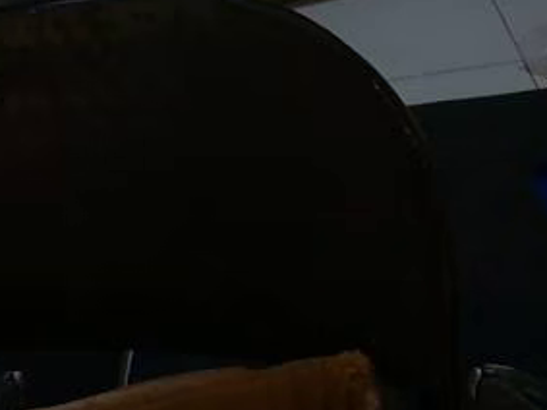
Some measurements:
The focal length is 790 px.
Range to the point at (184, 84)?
34.8 cm
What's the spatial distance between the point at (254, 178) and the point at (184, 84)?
5.1 cm
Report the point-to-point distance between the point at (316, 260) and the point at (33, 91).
14.8 cm
